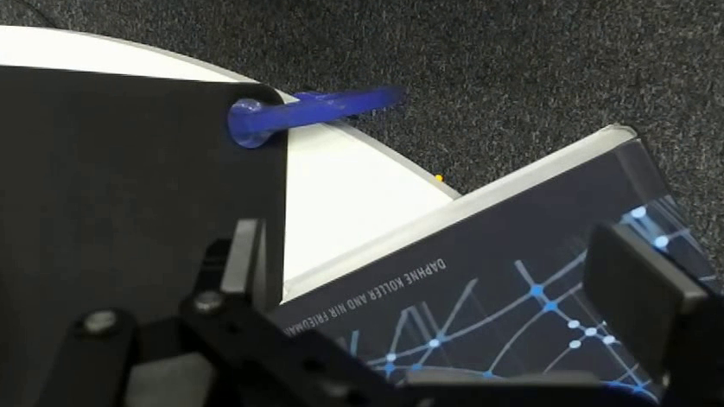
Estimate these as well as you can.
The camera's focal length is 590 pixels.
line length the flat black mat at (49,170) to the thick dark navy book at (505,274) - 301 mm
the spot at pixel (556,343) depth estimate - 296 mm
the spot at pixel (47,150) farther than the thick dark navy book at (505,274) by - 91 mm
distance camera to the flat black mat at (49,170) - 386 mm
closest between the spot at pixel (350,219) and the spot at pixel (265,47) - the spot at pixel (350,219)
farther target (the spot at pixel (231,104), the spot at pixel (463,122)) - the spot at pixel (463,122)
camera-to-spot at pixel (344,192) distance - 348 mm
